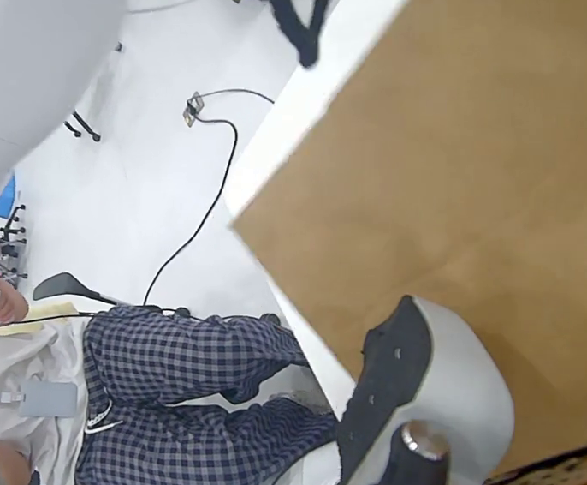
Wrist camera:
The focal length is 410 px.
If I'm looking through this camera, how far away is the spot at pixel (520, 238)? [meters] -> 0.129 meters
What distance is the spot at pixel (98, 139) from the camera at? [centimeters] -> 257.2 centimeters
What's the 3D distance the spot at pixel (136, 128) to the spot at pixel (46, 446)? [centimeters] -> 189.1 centimeters
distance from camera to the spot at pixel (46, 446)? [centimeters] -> 71.0 centimeters
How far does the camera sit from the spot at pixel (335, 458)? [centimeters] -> 64.8 centimeters
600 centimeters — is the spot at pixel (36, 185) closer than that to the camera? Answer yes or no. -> yes
